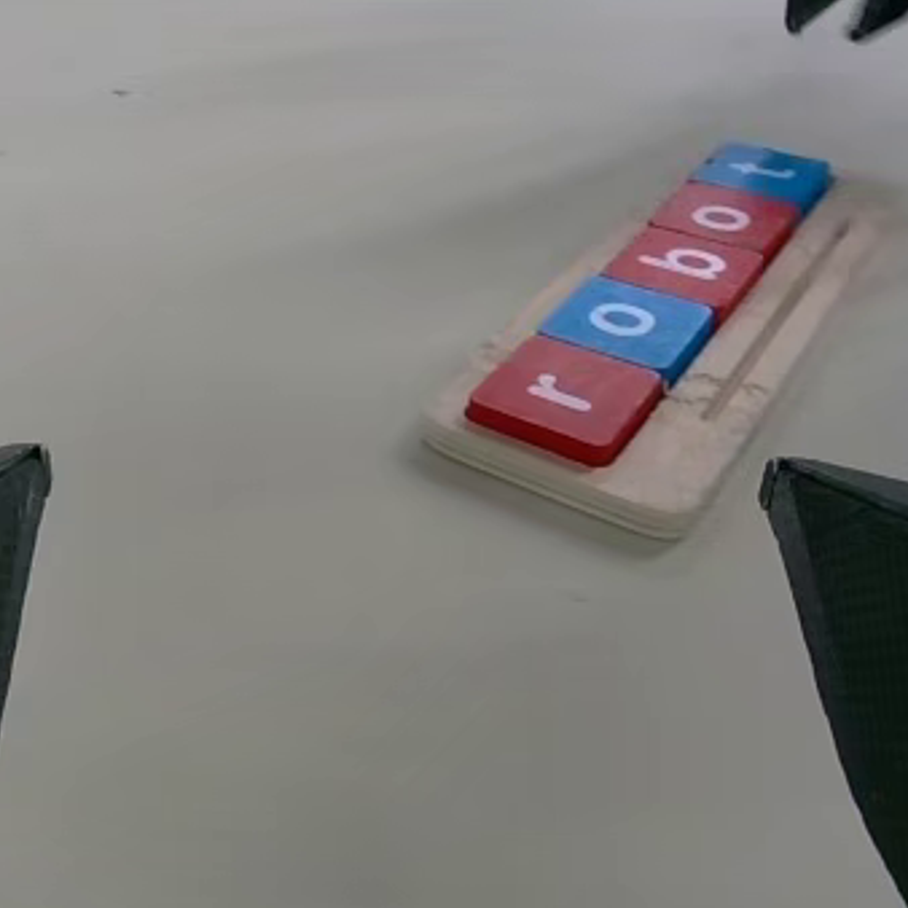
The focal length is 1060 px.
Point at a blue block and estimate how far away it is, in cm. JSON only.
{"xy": [635, 323], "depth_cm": 21.9}
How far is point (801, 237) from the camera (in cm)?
26.0
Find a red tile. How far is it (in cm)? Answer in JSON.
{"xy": [568, 401], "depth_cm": 19.7}
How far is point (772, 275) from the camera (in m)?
0.244
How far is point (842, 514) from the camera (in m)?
0.088
